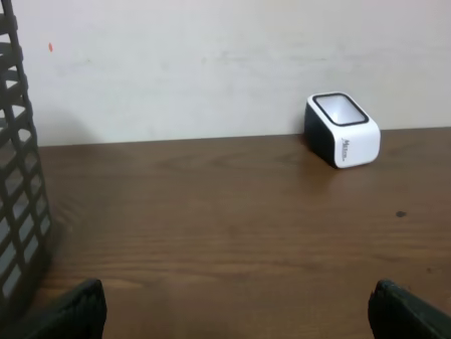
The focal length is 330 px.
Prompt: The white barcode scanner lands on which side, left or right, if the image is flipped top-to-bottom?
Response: right

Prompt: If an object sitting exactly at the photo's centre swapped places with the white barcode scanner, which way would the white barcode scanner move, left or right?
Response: left

